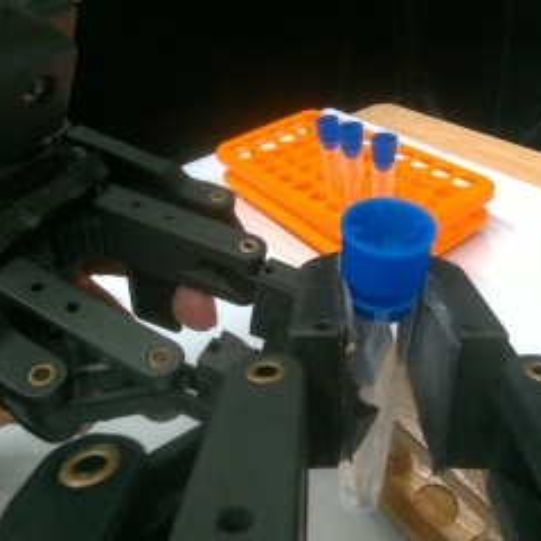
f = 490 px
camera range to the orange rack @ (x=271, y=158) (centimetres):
44.9
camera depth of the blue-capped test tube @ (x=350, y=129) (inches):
12.3
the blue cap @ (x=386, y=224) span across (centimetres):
1.3
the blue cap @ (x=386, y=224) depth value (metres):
0.074
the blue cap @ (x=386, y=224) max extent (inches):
0.8
